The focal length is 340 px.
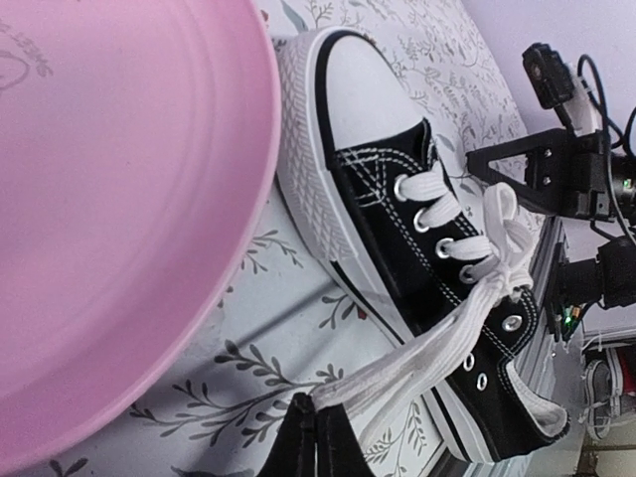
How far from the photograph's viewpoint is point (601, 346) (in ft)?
1.697

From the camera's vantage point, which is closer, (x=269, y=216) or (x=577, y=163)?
(x=269, y=216)

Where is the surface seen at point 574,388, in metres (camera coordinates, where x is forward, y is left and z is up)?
(0.442, -0.468, -0.278)

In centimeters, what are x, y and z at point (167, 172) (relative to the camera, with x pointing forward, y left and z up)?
(9.5, 4.5, 1.9)

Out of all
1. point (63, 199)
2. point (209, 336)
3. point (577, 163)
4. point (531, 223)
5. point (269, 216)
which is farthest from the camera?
point (531, 223)

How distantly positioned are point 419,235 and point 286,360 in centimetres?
6.6

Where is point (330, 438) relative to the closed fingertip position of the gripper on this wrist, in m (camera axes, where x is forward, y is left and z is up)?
(-0.026, -0.003, 0.005)

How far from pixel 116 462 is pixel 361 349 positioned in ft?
0.334

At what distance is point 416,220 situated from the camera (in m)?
0.121

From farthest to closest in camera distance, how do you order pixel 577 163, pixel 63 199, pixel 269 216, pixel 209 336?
pixel 577 163 > pixel 269 216 > pixel 209 336 > pixel 63 199

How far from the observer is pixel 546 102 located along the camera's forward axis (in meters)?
0.220

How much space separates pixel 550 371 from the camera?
0.320m

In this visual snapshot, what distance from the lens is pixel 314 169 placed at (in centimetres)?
10.9

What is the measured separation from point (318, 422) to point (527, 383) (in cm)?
29.4

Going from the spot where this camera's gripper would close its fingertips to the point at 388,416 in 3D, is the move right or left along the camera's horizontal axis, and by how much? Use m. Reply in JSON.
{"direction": "right", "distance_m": 0.026}

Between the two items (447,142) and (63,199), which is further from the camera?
(447,142)

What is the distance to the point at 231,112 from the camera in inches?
4.02

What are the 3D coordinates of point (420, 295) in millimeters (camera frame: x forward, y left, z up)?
(122, -40, -23)

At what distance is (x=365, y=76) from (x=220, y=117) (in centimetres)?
5.4

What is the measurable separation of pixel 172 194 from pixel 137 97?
0.115 ft

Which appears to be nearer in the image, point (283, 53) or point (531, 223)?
point (283, 53)

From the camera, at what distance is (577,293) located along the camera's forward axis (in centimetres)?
35.9

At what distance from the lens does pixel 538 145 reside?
8.21 inches

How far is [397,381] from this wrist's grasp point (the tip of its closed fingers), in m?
0.028

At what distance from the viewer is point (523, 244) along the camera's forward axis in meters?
0.120

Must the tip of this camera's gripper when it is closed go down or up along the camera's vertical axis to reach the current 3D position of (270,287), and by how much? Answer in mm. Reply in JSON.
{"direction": "up", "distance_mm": 33}

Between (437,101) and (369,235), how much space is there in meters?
0.192
